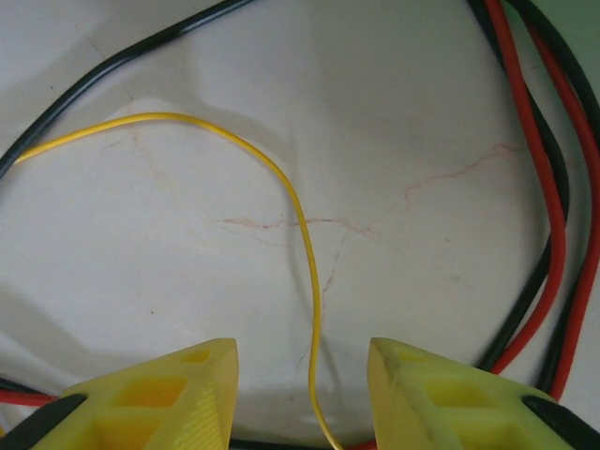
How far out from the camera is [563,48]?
0.095m

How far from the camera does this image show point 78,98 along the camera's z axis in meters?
0.108

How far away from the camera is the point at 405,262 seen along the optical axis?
110 millimetres

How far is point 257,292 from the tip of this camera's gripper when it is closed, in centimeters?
2.7

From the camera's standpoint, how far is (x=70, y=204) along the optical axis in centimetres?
11.2

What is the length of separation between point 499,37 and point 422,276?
6.9cm

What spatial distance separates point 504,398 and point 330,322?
56mm

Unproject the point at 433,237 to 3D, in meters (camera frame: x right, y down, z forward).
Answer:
(0.040, 0.004, 0.108)

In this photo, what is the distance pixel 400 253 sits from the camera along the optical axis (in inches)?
4.30

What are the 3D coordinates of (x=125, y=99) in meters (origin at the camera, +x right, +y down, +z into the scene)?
(-0.051, -0.037, 0.107)

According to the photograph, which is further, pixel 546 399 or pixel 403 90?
pixel 403 90

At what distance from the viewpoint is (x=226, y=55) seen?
0.344 ft

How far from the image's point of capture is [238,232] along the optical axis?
0.363ft

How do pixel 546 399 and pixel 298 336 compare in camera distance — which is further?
pixel 298 336

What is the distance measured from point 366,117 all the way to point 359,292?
0.052m

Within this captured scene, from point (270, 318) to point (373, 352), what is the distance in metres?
0.038

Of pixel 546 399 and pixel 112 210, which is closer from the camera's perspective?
pixel 546 399

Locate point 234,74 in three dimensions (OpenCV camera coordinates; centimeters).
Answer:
(-1.8, -4.3, 10.5)

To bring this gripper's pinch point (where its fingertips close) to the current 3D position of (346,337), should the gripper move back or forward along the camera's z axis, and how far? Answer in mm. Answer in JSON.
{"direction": "forward", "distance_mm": 19}

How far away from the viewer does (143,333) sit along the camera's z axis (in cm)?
11.6

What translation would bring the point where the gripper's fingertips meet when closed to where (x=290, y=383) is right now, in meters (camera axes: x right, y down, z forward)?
(-0.004, 0.016, 0.022)

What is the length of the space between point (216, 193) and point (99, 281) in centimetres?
4.7

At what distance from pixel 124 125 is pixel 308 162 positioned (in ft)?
0.183

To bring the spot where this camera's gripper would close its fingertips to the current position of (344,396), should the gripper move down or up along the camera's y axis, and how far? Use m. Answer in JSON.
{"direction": "down", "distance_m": 0.020}

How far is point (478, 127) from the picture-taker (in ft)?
0.341
